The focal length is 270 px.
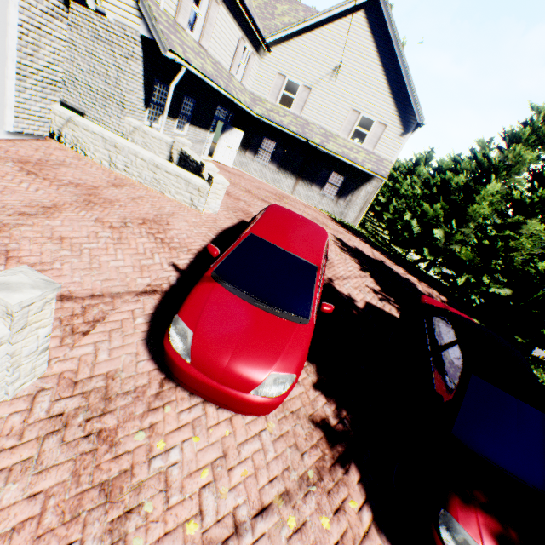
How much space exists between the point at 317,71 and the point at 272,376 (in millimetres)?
18481

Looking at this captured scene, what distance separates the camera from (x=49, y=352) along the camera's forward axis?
3373mm

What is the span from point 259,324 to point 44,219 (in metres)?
4.23

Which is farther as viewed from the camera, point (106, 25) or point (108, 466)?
point (106, 25)

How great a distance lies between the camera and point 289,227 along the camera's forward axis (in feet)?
16.3

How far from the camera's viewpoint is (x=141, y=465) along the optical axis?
288 centimetres

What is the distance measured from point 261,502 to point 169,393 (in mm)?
1653

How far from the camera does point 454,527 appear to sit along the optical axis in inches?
111

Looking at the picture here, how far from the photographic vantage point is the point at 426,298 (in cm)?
624

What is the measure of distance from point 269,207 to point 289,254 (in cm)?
149

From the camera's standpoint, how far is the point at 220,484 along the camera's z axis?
3.00 meters

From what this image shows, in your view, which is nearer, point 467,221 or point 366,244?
point 366,244

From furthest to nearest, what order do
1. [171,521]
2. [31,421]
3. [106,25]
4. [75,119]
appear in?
[106,25] → [75,119] → [31,421] → [171,521]

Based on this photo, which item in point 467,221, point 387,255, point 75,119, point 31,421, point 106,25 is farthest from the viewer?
point 467,221

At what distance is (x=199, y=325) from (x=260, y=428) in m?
1.62

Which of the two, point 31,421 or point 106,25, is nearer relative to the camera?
point 31,421

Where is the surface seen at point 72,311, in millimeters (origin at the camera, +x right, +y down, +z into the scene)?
(-2822, 548, 3852)

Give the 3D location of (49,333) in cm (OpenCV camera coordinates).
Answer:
(-241, 66, 296)

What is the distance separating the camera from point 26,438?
2703 millimetres

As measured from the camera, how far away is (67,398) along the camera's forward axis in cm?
310

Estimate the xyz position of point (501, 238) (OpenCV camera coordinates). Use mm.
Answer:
(11620, -1746, 13797)

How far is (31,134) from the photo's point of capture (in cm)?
705

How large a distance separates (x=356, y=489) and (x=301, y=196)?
17.1m
